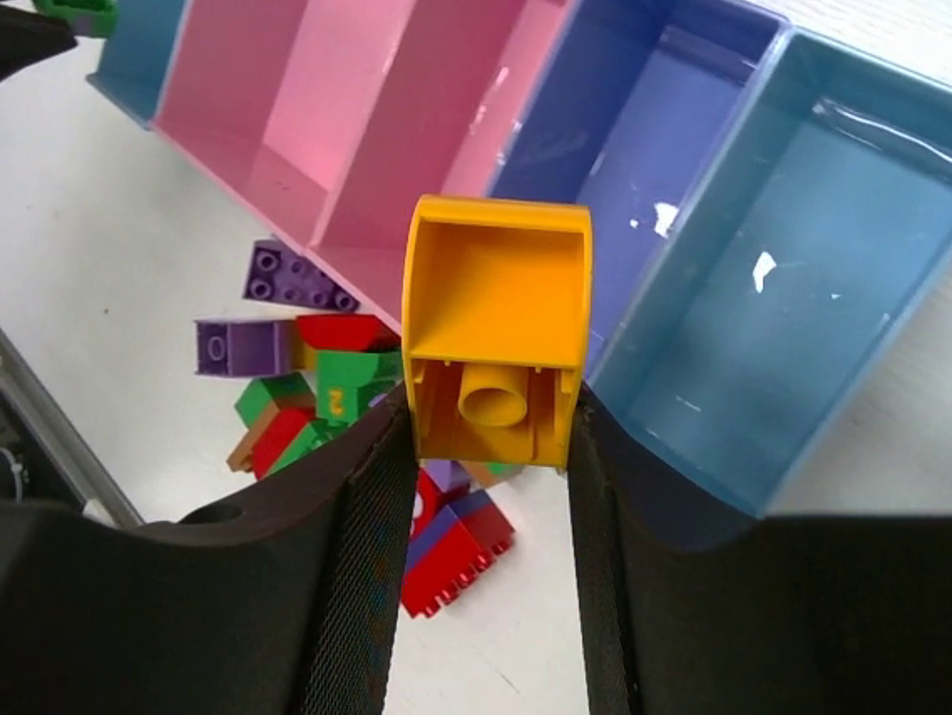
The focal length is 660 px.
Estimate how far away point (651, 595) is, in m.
0.05
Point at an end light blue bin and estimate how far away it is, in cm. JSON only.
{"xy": [859, 171], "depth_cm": 24.9}
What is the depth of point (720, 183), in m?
0.22
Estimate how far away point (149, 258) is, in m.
0.51
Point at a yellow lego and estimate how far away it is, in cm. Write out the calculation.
Location: (497, 275)
Edge pixels: (404, 325), (586, 337)
Apparent size = √((586 − 404)² + (337 − 325)²) = 182 px
Real size ≈ 3.3 cm
Distance = focal length × real size ÷ apparent size = 660 × 3.3 ÷ 182 = 12.0 cm
